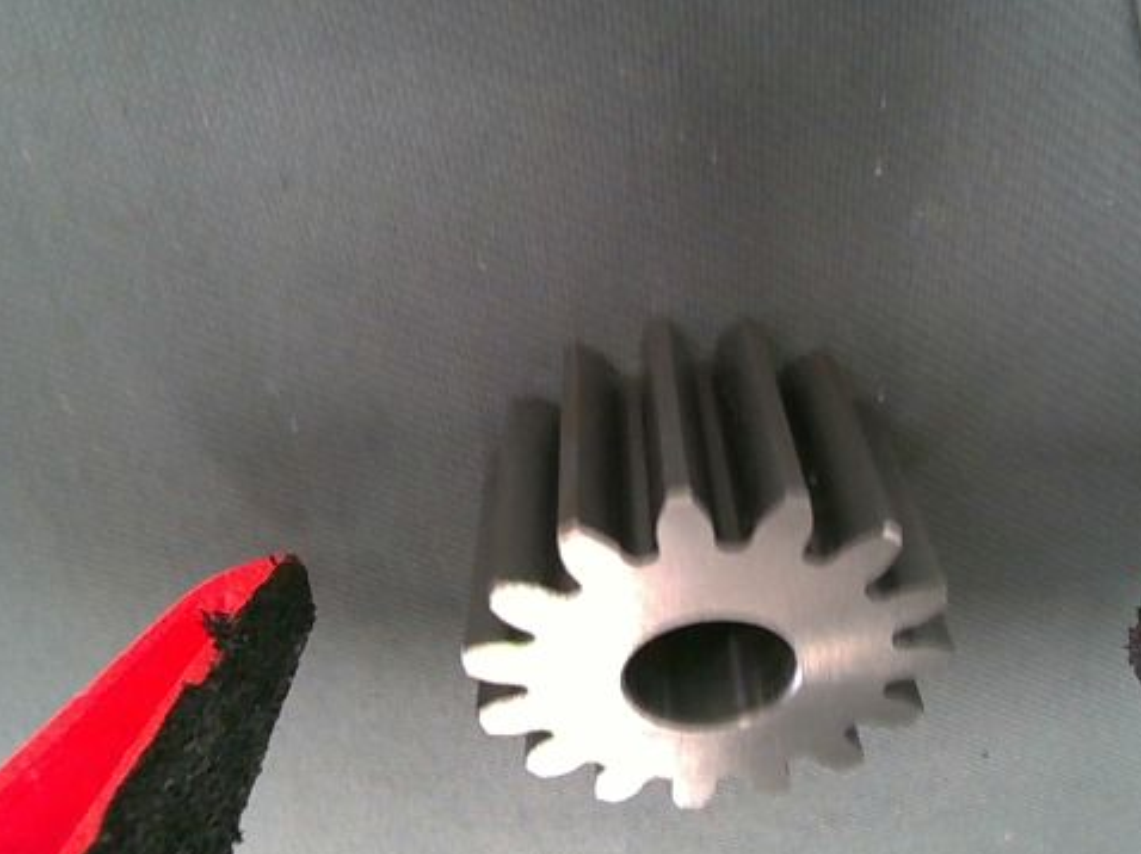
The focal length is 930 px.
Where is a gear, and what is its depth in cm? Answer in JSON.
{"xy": [700, 602], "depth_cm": 7.3}
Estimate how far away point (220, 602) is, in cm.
8.3
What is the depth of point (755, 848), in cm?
14.6
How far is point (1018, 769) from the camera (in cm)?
13.6
